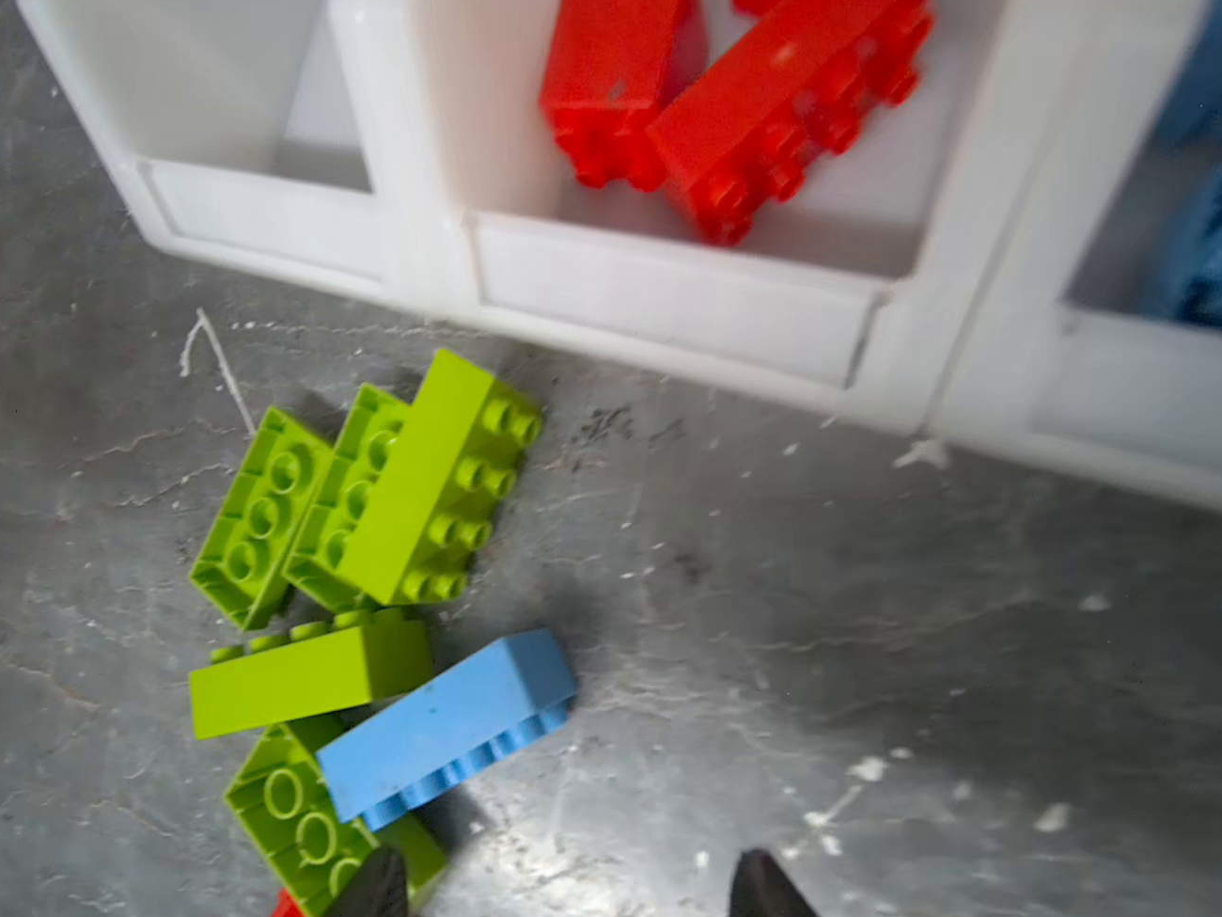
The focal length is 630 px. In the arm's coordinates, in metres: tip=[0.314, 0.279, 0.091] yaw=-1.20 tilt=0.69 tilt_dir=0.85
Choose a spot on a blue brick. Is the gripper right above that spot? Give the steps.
Blue brick: at (445, 723)
Going straight down, the gripper lands at: (675, 755)
Gap right in the picture ≈ -0.051 m
Gap up in the picture ≈ 0.010 m
Picture right, in the arm's axes = (cos(yaw), sin(yaw)) = (cos(-1.20), sin(-1.20)) = (0.362, -0.932)
Picture up, in the arm's axes = (-sin(yaw), cos(yaw)) = (0.932, 0.362)
Move = gap right · picture right + gap up · picture up = -0.051 · (0.362, -0.932) + 0.010 · (0.932, 0.362) = (-0.009, 0.051) m
New position = tip + move = (0.314, 0.279) + (-0.009, 0.051) = (0.305, 0.330) m
Length of the move = √((-0.009)² + 0.051²) = 0.052 m
Lined up (within 0.02 m)? 0.052 ≥ 0.02, so no
